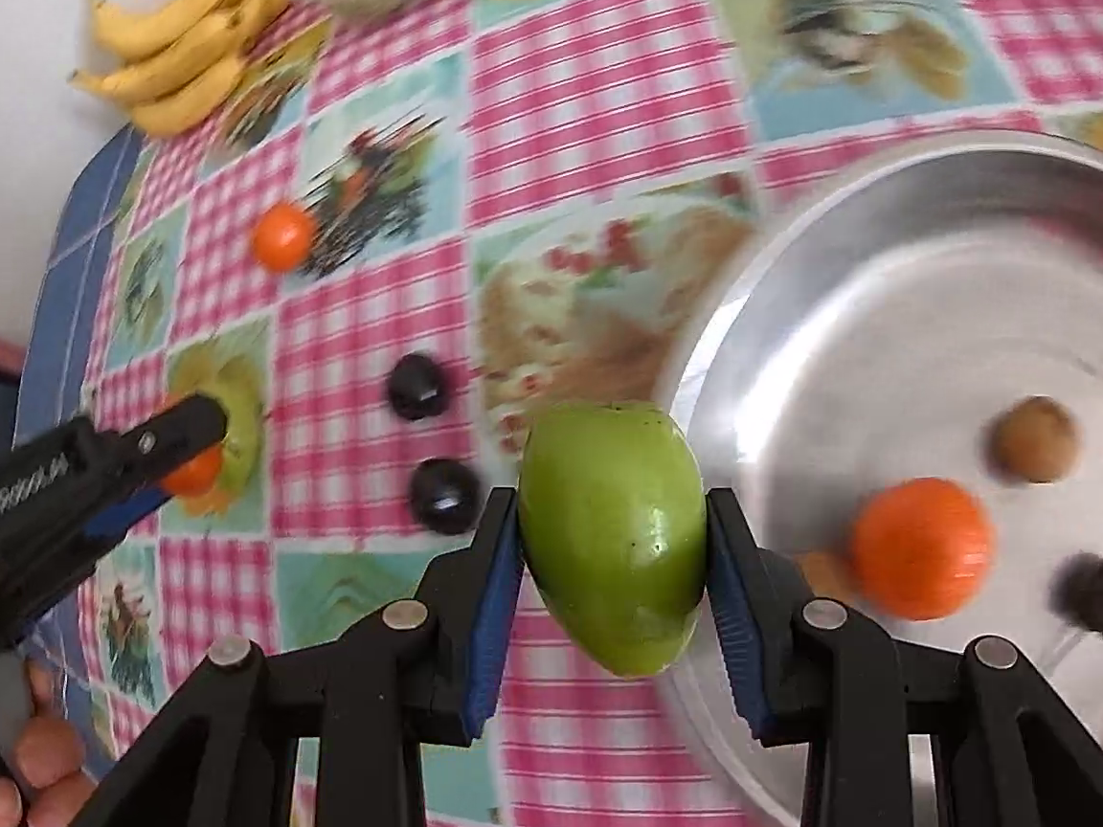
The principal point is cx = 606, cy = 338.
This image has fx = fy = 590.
- how far is the tangerine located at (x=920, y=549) from the camera along each axis (x right, y up, z backward)? give three numbers in meters.
= [0.080, -0.050, -0.128]
